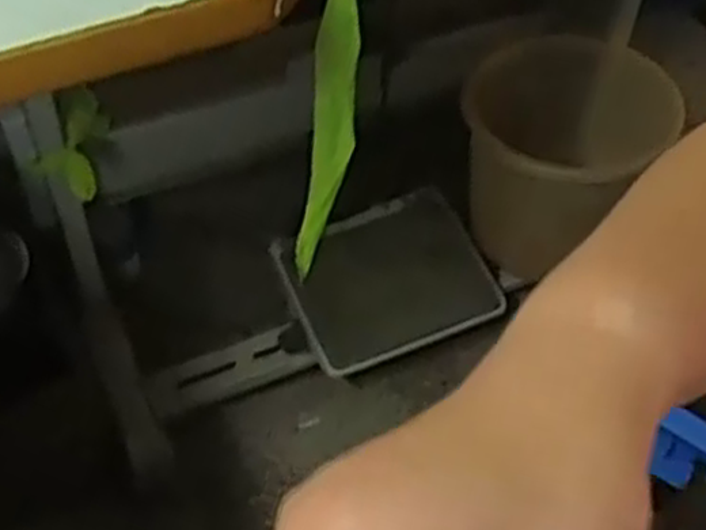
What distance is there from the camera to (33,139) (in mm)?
1021

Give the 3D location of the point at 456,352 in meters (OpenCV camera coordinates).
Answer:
(0.134, 0.114, 1.290)

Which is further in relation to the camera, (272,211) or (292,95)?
(272,211)

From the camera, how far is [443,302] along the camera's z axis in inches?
54.09

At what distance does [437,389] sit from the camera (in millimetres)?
1303

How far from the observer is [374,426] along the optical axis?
4.159 feet

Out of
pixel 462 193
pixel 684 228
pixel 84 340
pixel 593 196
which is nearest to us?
pixel 684 228

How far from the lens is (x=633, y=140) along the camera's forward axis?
4.648 ft

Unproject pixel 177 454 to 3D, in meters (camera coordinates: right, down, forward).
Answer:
(-0.211, 0.226, 1.167)

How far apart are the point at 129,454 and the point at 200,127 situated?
0.42m

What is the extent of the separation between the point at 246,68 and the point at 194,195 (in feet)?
0.85

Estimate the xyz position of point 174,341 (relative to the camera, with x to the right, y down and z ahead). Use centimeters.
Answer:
(-26.4, 11.3, 144.5)

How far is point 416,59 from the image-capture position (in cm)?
127.7

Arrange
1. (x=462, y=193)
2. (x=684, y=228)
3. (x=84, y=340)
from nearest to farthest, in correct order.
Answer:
(x=684, y=228) → (x=84, y=340) → (x=462, y=193)

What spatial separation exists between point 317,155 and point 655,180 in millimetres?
579

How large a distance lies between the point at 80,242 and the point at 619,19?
0.80m

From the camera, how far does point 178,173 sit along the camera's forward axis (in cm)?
131.4

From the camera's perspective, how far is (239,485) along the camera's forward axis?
3.919 ft

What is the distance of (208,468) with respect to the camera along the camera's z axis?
1186mm

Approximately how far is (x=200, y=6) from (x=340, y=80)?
0.701ft

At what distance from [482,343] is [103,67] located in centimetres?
78.3

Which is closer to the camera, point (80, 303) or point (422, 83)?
point (80, 303)
